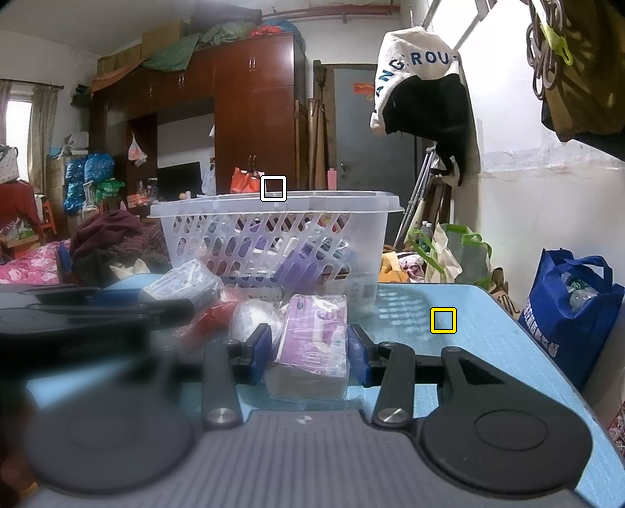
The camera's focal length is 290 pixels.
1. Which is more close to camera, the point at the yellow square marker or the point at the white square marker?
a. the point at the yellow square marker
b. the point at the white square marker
a
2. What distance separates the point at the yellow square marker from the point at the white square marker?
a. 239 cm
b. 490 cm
a
